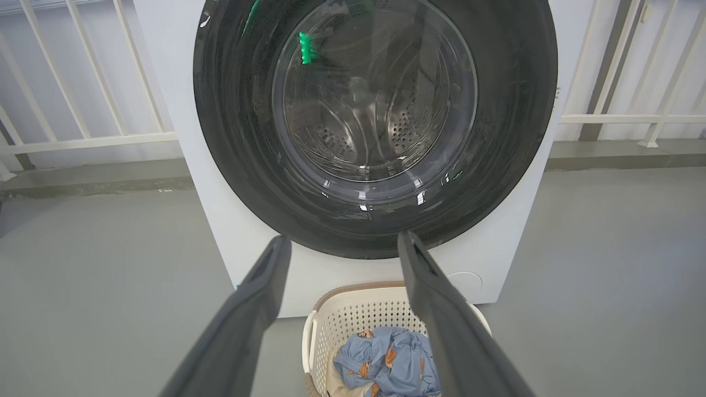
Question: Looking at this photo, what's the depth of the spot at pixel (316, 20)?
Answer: 13.3 in

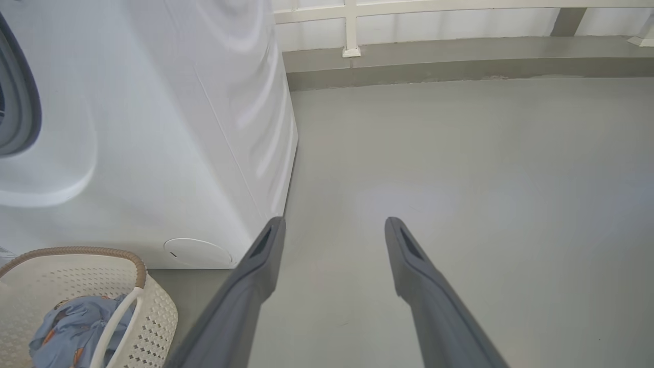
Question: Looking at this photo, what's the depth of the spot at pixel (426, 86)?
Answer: 33.5 in

